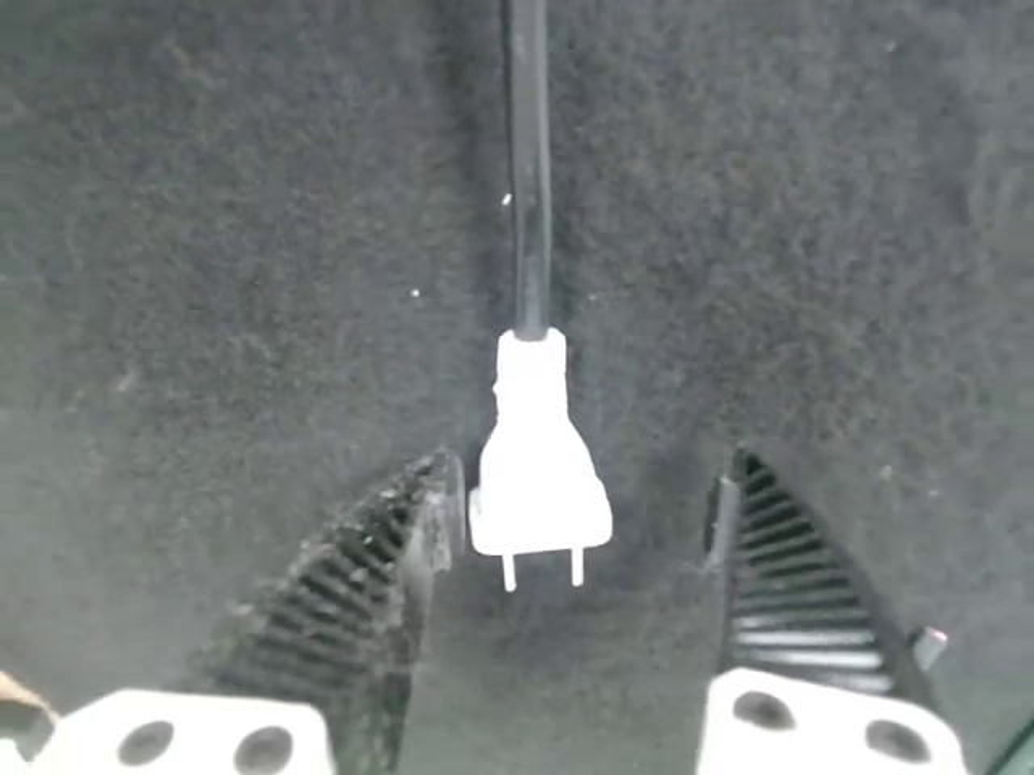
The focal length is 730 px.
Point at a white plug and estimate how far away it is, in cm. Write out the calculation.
Position in the image: (540, 496)
Endpoints: (534, 342), (542, 551)
Span in pixels = sqrt((542 - 534)^2 + (551 - 342)^2) = 209 px
Physical span: about 3.6 cm
Depth = focal length * physical span / span in pixels = 730 * 3.6 / 209 = 12.6 cm
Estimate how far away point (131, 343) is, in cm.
11.6
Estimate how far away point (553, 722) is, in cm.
16.2
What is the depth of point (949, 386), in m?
0.129
